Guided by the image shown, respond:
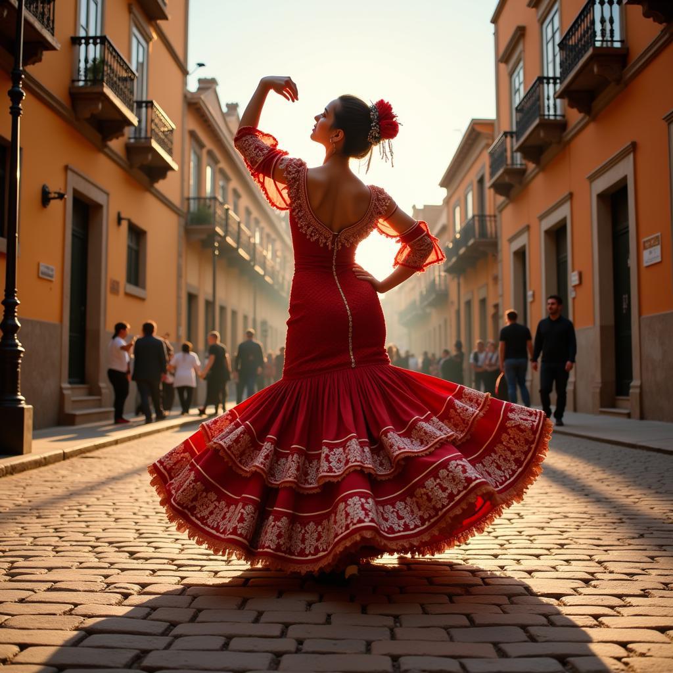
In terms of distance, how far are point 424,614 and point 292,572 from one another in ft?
2.11

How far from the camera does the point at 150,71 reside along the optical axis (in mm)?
18234

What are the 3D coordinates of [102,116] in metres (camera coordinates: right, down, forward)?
(-4.09, -3.85, 13.98)

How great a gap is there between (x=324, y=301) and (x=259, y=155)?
69 cm

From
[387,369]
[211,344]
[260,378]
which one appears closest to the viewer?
[387,369]

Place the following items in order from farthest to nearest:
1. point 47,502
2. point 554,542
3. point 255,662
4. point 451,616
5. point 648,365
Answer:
1. point 648,365
2. point 47,502
3. point 554,542
4. point 451,616
5. point 255,662

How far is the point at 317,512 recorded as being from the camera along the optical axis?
2.98 m

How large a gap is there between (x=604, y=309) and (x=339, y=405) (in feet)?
38.1

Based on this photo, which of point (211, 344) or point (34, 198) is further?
point (211, 344)

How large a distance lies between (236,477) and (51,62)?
440 inches

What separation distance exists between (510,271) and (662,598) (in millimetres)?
18639

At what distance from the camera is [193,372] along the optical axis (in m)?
16.3

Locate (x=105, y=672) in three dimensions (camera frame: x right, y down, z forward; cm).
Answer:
(-63, 91, 218)

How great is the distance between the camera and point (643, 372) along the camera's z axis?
1176 cm

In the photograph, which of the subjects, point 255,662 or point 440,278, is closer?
point 255,662

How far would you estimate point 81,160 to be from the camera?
13727 millimetres

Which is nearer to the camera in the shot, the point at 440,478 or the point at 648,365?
the point at 440,478

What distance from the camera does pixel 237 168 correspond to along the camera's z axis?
3011 centimetres

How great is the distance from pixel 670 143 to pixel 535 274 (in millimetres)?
7946

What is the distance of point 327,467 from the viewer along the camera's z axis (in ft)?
9.81

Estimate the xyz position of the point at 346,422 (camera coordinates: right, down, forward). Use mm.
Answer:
(40, 335, 3102)

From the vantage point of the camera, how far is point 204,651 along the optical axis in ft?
7.68

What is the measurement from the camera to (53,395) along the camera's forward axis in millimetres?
12336
